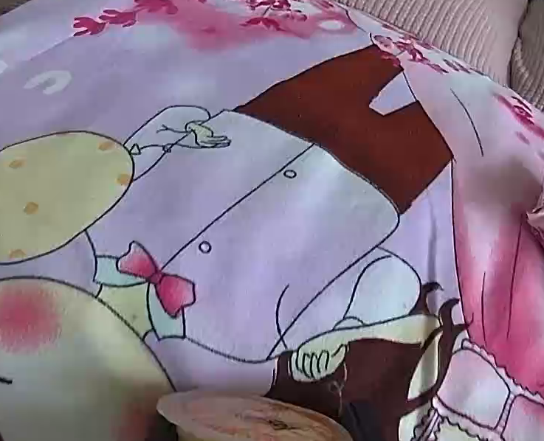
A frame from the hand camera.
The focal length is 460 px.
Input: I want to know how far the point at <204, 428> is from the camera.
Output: Looks like 8.9 cm.
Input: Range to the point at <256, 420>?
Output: Approximately 9.7 cm.
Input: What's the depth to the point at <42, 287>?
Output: Depth: 12.3 cm.
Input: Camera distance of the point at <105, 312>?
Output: 12.3 cm, roughly.
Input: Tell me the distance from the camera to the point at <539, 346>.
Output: I'd estimate 14.5 cm.
